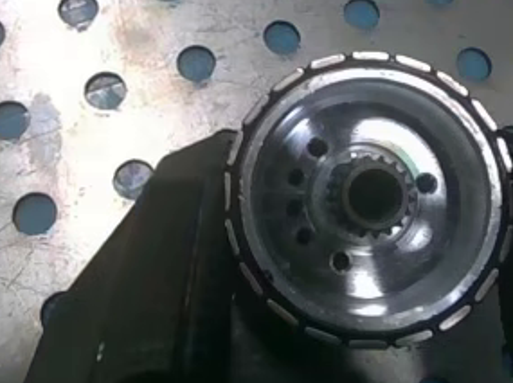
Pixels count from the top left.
The metal roller seen at (366, 196) appears at a camera distance of 9.4cm.
Measured across, the metal roller seen at (366, 196) comes to 3.6cm.
